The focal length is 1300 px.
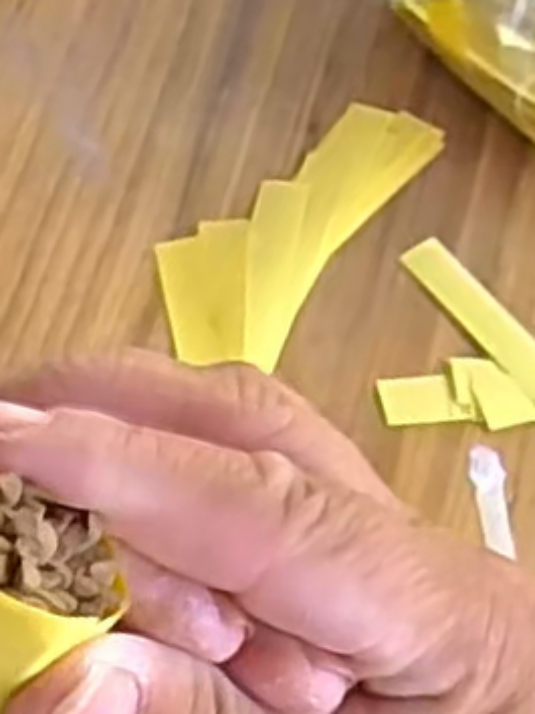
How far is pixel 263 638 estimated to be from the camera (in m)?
0.166

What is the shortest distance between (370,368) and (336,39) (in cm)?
16.7

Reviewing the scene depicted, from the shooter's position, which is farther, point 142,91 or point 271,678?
point 142,91

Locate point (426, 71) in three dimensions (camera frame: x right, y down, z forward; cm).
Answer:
(6.8, -12.2, 60.1)

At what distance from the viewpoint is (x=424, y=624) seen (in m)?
0.166

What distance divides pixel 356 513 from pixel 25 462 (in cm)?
4.2

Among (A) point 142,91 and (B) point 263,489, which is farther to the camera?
(A) point 142,91

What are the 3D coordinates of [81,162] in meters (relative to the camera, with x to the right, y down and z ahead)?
(-0.075, -0.078, 0.535)

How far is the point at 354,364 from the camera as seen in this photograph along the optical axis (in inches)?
20.12

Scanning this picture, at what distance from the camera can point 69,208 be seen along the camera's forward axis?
52.2 centimetres

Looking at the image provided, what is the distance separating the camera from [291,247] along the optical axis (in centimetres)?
52.7

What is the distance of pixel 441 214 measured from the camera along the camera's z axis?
56.0cm

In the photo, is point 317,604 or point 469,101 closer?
point 317,604

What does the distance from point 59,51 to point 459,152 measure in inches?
6.87

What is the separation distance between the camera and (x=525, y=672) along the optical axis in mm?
174

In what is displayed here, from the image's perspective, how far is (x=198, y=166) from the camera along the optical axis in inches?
21.61

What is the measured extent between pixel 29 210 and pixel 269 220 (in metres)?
0.095

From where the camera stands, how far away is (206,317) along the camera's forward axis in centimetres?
50.6

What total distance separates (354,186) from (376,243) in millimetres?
26

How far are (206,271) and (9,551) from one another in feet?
1.238

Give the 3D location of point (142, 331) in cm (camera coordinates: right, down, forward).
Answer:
(-4.8, -0.9, 50.0)
